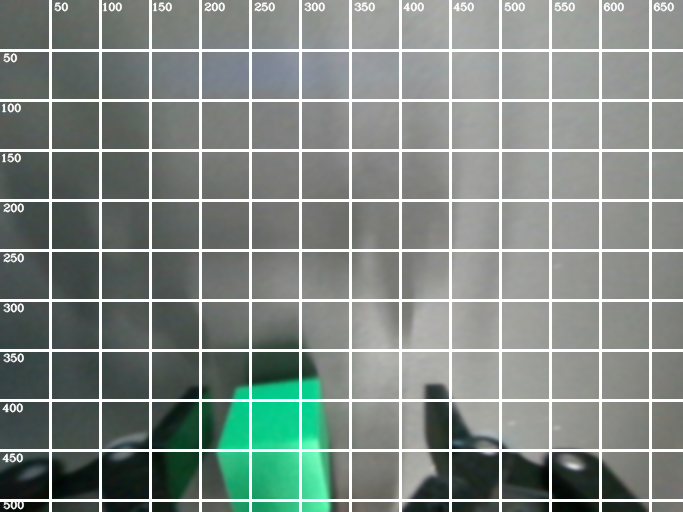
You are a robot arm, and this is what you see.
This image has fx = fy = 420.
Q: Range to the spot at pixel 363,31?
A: 0.137 m
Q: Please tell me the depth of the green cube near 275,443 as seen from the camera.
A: 0.136 m
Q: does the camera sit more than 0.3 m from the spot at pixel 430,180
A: No
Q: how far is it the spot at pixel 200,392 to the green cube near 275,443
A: 0.033 m
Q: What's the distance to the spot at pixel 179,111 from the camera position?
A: 0.141 m
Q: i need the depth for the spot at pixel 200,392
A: 0.146 m
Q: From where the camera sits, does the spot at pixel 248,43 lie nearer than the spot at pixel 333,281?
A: Yes
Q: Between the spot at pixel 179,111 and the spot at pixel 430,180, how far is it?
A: 0.092 m
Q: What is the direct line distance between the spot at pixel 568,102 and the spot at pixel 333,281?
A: 0.109 m
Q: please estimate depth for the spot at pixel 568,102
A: 0.148 m
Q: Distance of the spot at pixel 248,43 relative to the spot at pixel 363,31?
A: 0.038 m
